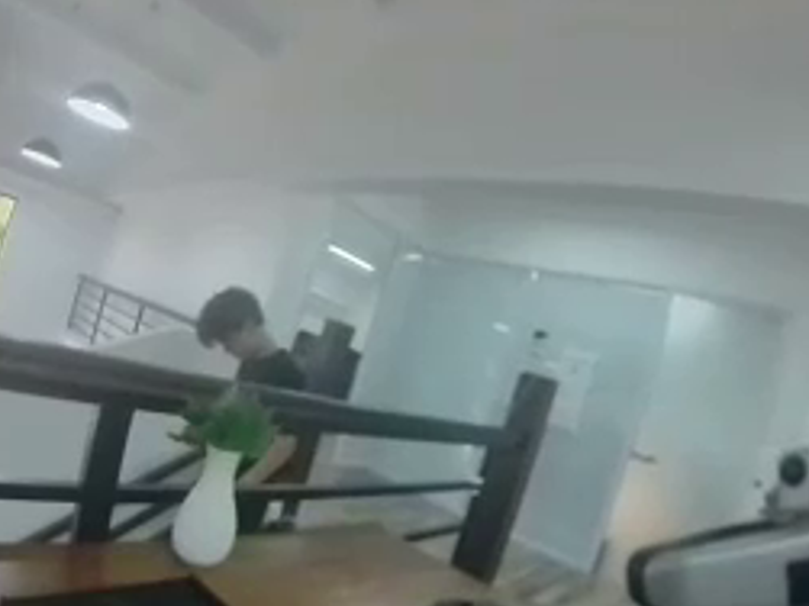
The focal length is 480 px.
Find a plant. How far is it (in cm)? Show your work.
Location: (240, 427)
Endpoints: (187, 409), (275, 430)
Size in pixels = sqrt((275 - 187)^2 + (430 - 409)^2) = 90 px
Actual size: about 14.8 cm
Depth = focal length * actual size / size in pixels = 480 * 14.8 / 90 = 78.9 cm
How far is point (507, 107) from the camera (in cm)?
246.3
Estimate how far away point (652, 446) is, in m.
3.756
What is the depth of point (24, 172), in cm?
495.2
